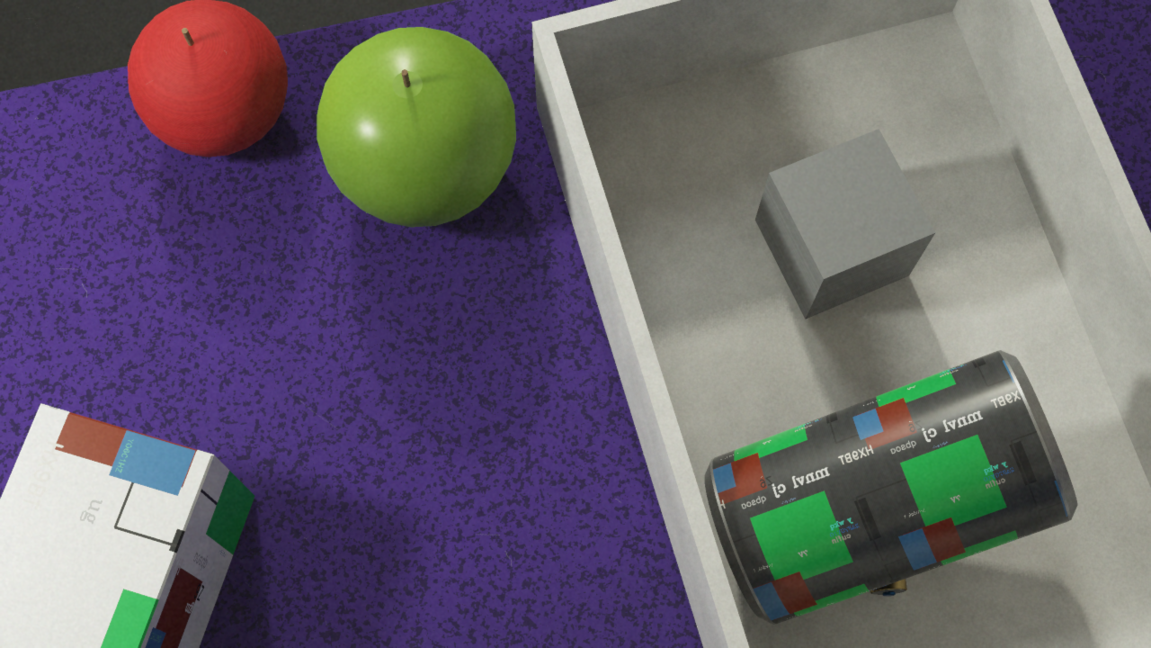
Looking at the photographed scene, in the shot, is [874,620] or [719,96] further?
[719,96]

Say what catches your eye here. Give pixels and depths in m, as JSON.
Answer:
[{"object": "cube", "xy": [843, 223], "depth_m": 0.585}]

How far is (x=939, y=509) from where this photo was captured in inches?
20.38

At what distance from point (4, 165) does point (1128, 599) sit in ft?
1.659

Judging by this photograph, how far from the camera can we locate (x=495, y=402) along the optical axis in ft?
2.021

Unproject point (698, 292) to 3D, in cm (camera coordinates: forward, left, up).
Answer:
(62.8, -5.2, 1.3)

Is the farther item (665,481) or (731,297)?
(731,297)

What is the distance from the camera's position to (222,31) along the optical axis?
0.605 metres

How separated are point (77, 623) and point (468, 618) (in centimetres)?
15.0

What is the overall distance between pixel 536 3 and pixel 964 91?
196 mm

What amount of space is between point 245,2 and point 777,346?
1.221m

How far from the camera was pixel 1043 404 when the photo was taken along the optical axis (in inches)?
24.12

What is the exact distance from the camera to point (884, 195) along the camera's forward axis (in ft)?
1.932

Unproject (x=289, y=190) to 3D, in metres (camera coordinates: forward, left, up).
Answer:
(0.646, 0.125, 0.058)

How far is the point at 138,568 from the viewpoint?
521mm

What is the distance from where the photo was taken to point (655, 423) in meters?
0.542

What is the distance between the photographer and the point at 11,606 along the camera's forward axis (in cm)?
51.7
